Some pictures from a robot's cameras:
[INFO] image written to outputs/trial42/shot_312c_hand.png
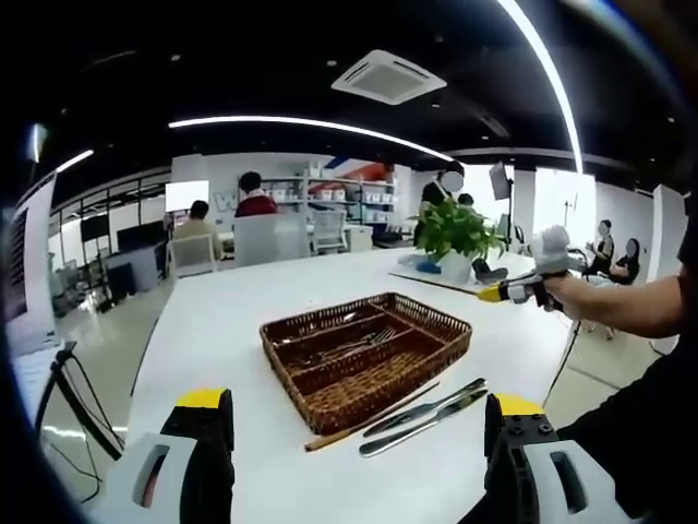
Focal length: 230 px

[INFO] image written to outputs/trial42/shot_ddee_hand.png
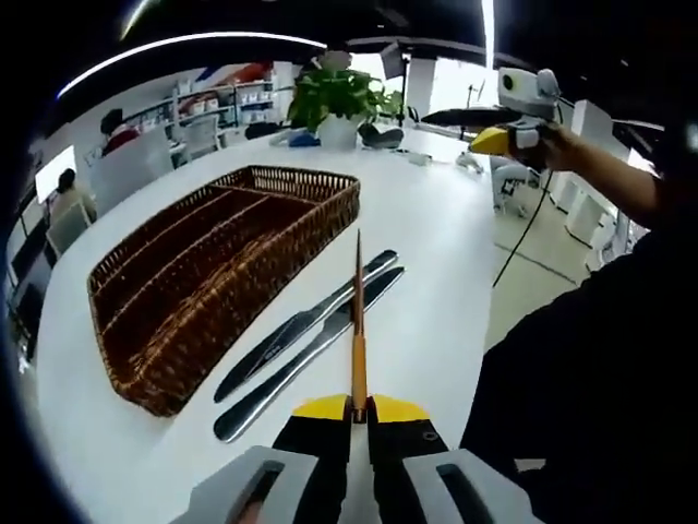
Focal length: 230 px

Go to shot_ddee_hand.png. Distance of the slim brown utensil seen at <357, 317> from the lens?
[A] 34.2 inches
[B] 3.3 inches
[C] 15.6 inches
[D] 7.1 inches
D
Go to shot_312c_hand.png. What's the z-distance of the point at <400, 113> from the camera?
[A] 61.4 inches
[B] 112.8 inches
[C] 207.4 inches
B
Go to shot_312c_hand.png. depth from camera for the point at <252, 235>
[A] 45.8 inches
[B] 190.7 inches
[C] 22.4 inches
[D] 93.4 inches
A
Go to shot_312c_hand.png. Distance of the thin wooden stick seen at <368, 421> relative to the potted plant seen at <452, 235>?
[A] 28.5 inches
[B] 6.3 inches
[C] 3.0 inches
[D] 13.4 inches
A
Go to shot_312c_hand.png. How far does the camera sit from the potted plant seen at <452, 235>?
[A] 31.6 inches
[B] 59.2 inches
A
